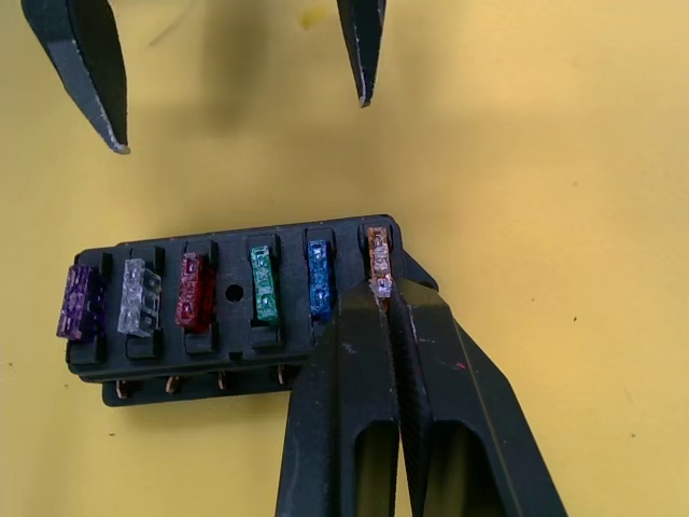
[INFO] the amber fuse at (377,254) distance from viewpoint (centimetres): 10.6
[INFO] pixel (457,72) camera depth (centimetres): 15.4
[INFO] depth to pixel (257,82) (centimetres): 16.2
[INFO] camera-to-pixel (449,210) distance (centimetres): 13.8
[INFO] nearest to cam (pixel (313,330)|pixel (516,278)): pixel (313,330)
